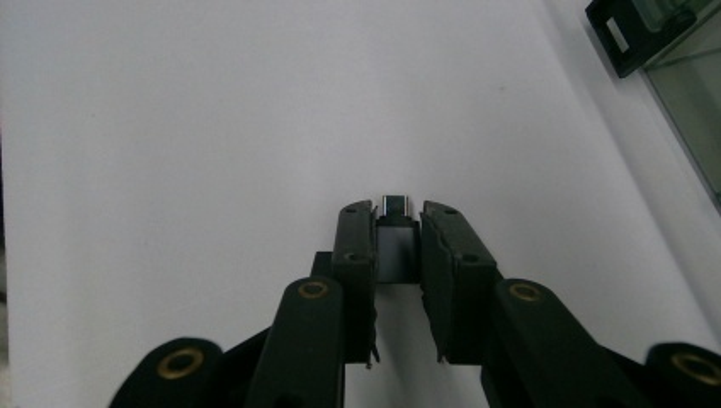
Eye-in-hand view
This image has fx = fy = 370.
<question>Say which is more distant from the camera: point (65, 33) or point (429, 169).</question>
<answer>point (65, 33)</answer>
<question>how far is point (555, 101) from point (429, 169) in real life
[cm]</question>
<answer>4.9</answer>
<question>Depth estimate for point (36, 72), please. [cm]</question>
<answer>13.9</answer>
<question>What distance is point (546, 48) from the camera at? [cm]</question>
<answer>12.9</answer>
<question>i need the depth for point (257, 29)
[cm]</question>
<answer>13.8</answer>
<question>Along the viewing direction, how far away is point (555, 101)? [cm]</question>
<answer>12.3</answer>
<question>I need to know if point (488, 51) is closer than 30 cm to the camera.</question>
<answer>yes</answer>
